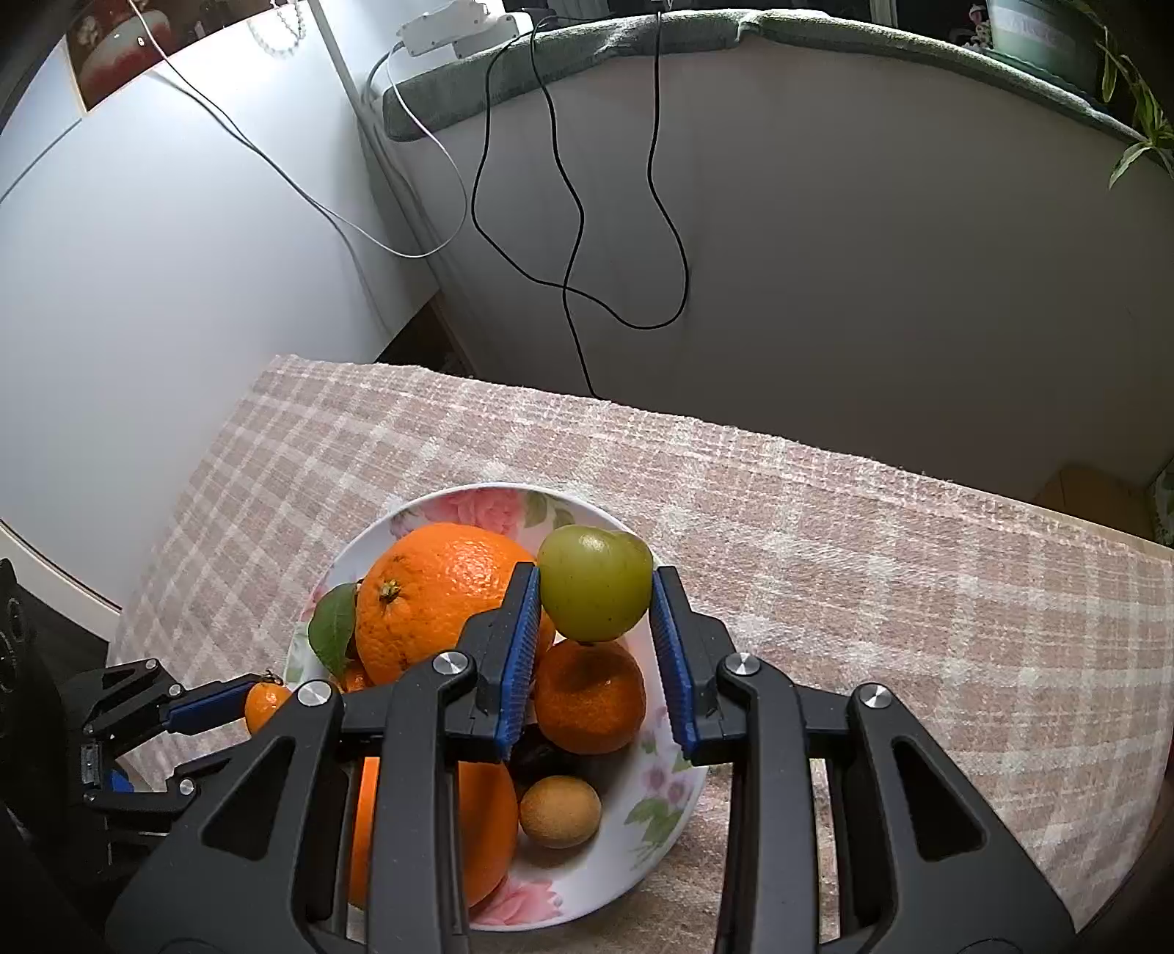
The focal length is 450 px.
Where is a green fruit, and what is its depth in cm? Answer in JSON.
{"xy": [593, 574], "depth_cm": 10.8}
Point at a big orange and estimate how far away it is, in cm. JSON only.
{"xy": [438, 574], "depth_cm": 13.2}
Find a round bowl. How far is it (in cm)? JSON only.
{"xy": [650, 789], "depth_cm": 11.4}
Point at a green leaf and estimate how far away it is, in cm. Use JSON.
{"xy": [332, 627], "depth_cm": 14.6}
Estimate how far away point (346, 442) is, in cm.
27.9
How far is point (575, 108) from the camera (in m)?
0.32
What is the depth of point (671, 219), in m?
0.40
